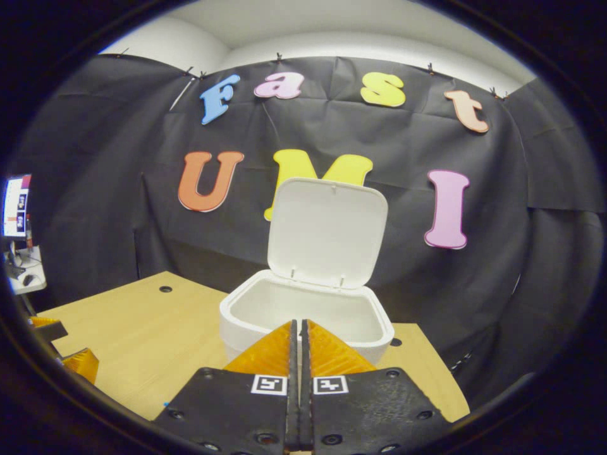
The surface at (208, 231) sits 75.1 centimetres from the camera.
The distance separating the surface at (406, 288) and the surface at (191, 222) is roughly 89.9 centimetres.
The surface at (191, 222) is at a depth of 76.8 centimetres.
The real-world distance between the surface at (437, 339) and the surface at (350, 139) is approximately 96.7 centimetres.
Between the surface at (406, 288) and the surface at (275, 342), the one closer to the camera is the surface at (275, 342).
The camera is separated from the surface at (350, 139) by 65.6 centimetres.
